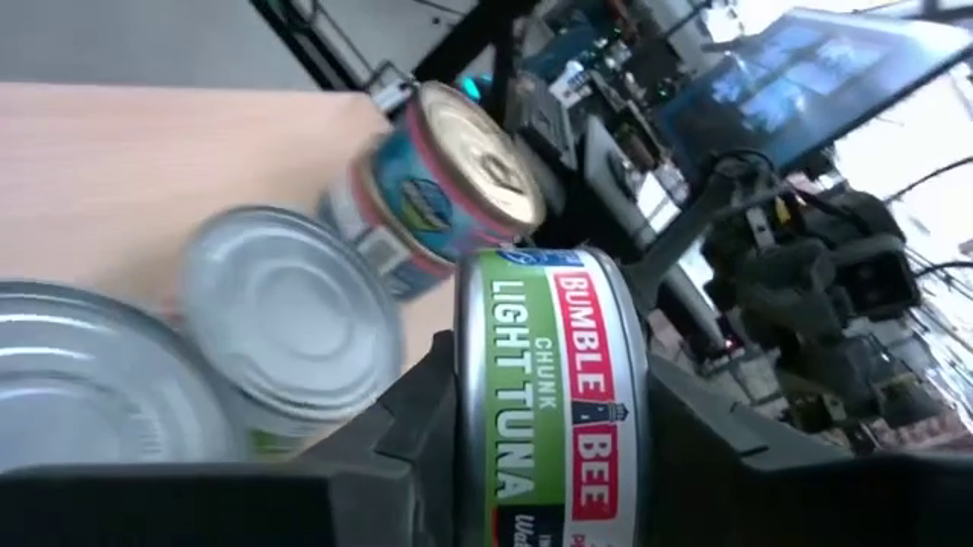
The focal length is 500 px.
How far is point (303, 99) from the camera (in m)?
0.307
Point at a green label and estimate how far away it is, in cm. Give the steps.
Pixel: (522, 397)
Endpoints: (521, 265), (525, 504)
Span in the image = sqrt((525 - 521)^2 + (504 - 265)^2) = 239 px
True span ≈ 4.4 cm
Distance from the camera = focal length * true span / span in the image = 500 * 4.4 / 239 = 9.2 cm
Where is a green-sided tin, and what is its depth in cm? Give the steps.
Pixel: (552, 365)
Endpoints: (461, 398), (647, 397)
Span in the image = sqrt((647 - 461)^2 + (398 - 397)^2) = 186 px
True span ≈ 3.2 cm
Distance from the camera = focal length * true span / span in the image = 500 * 3.2 / 186 = 8.6 cm
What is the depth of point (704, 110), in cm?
116.5
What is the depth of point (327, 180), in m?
0.285
